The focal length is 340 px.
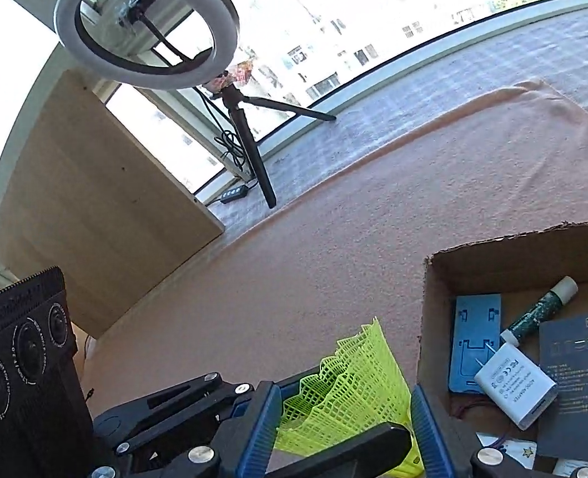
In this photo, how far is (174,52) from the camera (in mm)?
394

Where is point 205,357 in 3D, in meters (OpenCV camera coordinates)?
(-0.125, 0.155, 0.436)

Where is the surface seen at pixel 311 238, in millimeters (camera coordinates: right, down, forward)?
(21, -1, 425)

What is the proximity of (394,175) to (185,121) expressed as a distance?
0.371 metres

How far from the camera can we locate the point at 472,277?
228mm

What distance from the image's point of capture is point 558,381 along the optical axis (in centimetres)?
15.2

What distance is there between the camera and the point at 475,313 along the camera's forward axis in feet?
0.744

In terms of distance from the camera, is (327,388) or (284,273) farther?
(284,273)

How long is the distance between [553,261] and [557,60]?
37.7cm

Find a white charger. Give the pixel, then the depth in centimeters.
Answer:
(518, 388), 15.5 centimeters

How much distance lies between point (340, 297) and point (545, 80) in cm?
39.3

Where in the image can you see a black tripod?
(146, 16)

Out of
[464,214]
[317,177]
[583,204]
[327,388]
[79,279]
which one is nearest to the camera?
[327,388]

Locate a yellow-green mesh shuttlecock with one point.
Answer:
[343, 394]

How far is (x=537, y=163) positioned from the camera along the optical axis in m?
0.276

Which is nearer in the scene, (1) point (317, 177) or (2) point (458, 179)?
(2) point (458, 179)

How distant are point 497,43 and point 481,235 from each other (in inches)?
16.33

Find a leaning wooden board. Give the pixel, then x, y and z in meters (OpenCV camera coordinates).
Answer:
(93, 205), at (-0.376, -0.078, 0.564)

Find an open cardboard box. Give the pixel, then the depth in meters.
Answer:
(537, 244), 0.185 meters

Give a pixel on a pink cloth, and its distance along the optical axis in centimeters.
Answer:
(321, 249), 40.0 centimeters

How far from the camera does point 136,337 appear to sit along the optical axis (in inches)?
24.59

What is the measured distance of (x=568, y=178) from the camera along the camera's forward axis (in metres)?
0.245

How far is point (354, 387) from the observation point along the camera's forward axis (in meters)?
0.118
